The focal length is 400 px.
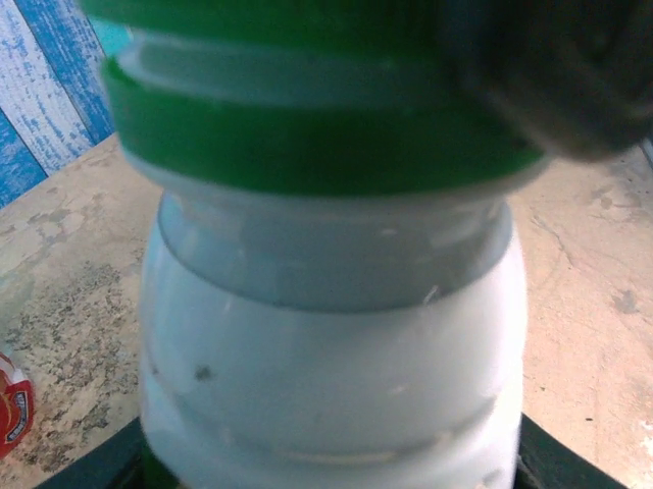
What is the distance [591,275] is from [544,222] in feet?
0.218

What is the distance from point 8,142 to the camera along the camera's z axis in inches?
19.70

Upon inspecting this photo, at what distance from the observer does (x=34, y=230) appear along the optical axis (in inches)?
17.09

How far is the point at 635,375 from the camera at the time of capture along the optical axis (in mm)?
228

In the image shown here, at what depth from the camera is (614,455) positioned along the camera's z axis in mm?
198

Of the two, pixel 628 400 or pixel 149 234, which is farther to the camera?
pixel 149 234

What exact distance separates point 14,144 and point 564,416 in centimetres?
64.7

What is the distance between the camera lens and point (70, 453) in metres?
0.235

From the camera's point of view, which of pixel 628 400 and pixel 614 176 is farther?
pixel 614 176

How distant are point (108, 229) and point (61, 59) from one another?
1.036ft

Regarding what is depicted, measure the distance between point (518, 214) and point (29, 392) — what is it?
398mm

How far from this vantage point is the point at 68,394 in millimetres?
267

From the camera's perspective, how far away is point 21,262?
0.392m

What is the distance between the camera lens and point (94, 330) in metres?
0.309

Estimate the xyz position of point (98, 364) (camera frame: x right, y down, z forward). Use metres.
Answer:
(-0.165, 0.086, 0.283)

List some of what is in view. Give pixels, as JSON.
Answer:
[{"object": "white bottle", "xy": [327, 367]}]

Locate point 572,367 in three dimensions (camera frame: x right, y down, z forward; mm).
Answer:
(147, 73, 237)
